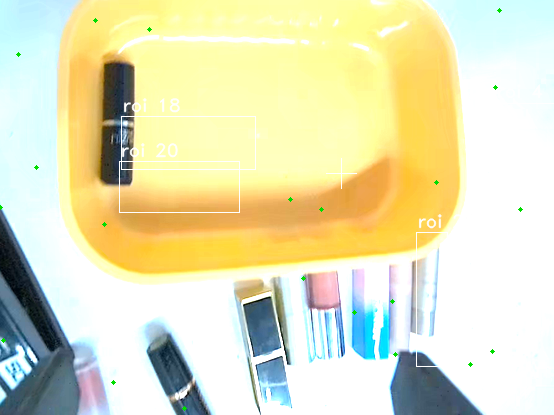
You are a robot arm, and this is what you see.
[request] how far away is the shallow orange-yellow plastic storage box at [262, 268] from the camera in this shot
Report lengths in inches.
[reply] Roughly 9.6 in from the viewpoint.
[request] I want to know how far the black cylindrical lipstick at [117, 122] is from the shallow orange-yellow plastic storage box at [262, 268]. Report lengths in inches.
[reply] The distance is about 4.9 in.
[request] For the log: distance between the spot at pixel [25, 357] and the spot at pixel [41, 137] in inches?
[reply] Around 4.8 in, point to point.
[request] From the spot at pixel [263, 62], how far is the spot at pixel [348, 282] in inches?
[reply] approx 6.6 in
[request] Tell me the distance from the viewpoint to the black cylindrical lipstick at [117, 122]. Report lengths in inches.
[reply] 10.0 in from the camera.
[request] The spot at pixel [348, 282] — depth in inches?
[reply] Roughly 12.9 in from the viewpoint.
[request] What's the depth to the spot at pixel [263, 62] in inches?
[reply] Roughly 11.7 in.
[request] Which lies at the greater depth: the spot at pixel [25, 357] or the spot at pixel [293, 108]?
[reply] The spot at pixel [293, 108] is deeper.
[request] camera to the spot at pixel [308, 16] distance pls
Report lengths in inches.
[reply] Somewhere near 11.1 in.
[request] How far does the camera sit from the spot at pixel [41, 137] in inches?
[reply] About 10.3 in from the camera.
